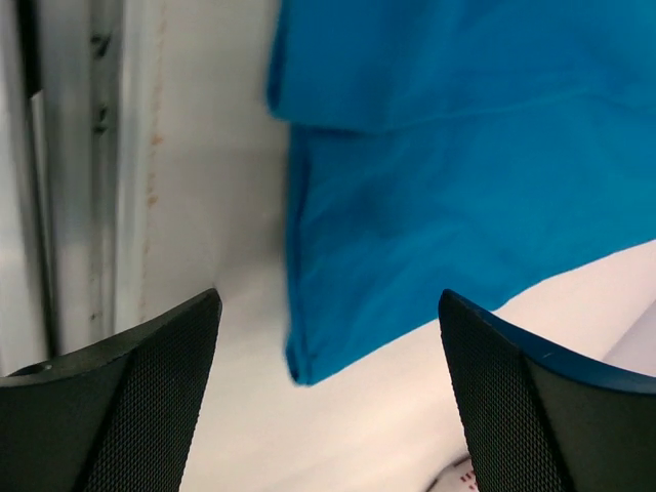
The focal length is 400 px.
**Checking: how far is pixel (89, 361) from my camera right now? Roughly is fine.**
8 centimeters

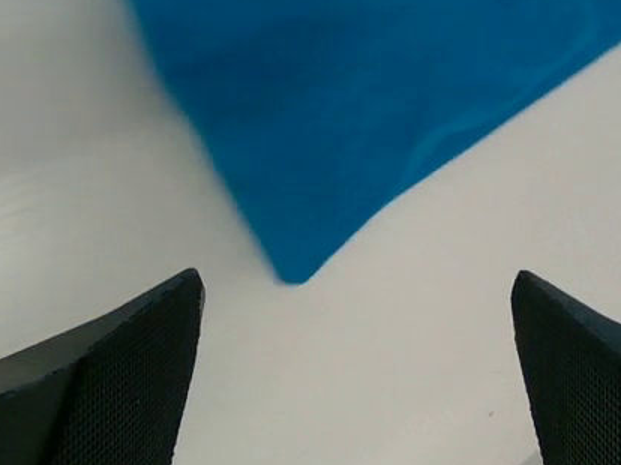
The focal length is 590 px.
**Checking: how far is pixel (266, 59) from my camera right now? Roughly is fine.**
24 centimeters

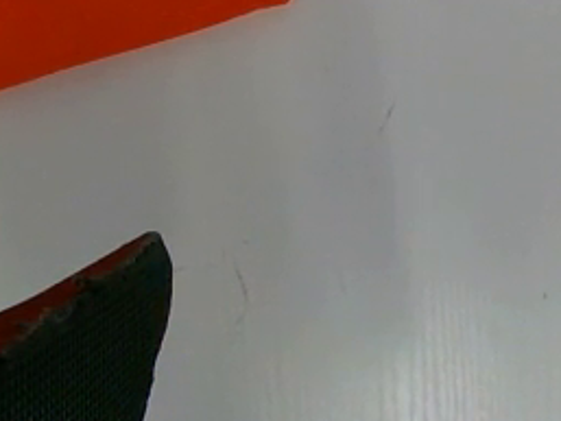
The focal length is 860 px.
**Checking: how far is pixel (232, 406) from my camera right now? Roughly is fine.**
34 centimeters

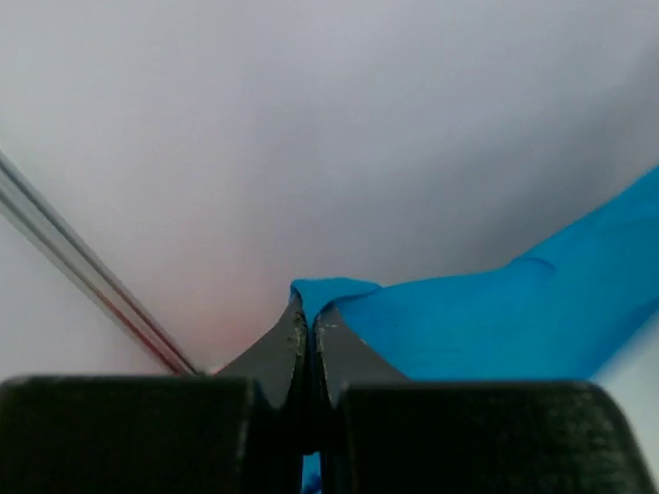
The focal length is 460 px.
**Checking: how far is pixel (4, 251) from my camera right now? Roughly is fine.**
46 centimeters

